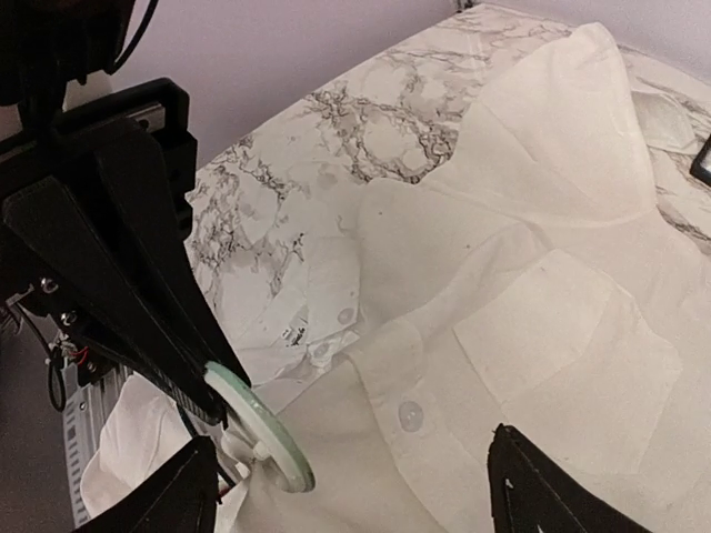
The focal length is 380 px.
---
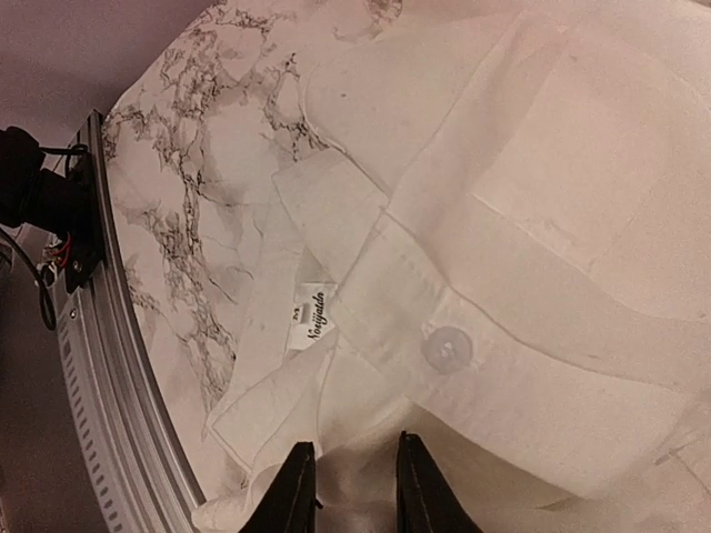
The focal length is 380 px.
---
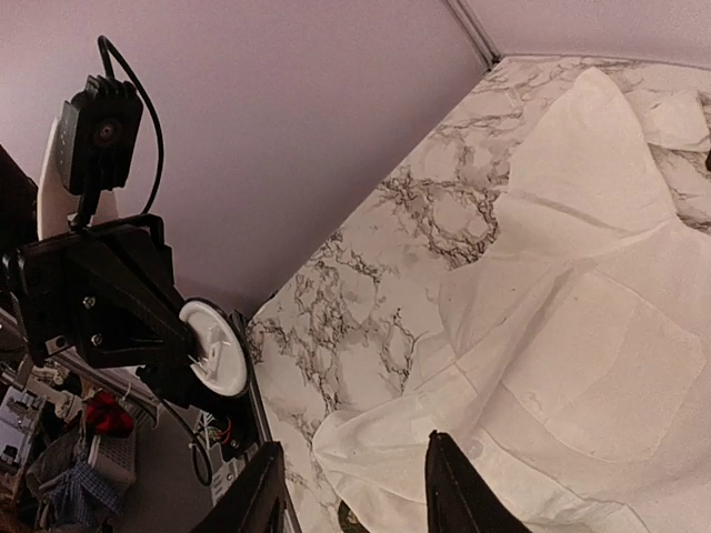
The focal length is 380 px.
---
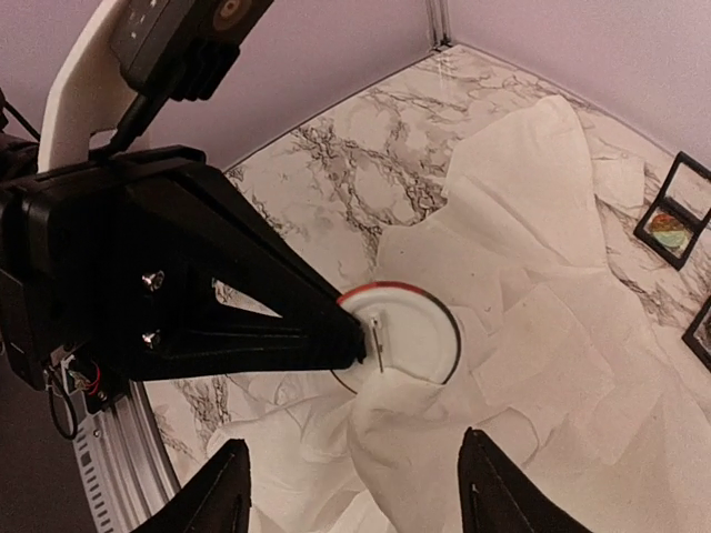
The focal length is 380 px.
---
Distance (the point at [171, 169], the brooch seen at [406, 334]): 8.8cm
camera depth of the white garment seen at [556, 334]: 27.3cm
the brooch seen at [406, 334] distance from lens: 10.8cm
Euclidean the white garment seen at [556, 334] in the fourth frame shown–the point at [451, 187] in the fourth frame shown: 17.7cm
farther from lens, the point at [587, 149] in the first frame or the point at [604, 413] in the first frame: the point at [587, 149] in the first frame
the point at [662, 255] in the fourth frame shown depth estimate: 31.0cm
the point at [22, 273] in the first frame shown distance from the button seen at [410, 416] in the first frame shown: 21.5cm
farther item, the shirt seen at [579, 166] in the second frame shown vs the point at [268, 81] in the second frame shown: the point at [268, 81] in the second frame shown
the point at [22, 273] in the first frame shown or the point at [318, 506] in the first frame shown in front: the point at [22, 273] in the first frame shown
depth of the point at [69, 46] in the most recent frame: 34.9cm
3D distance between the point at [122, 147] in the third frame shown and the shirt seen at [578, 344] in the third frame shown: 28.7cm
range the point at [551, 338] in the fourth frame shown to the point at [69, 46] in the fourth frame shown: 62.9cm
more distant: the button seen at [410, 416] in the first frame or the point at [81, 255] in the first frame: the button seen at [410, 416] in the first frame
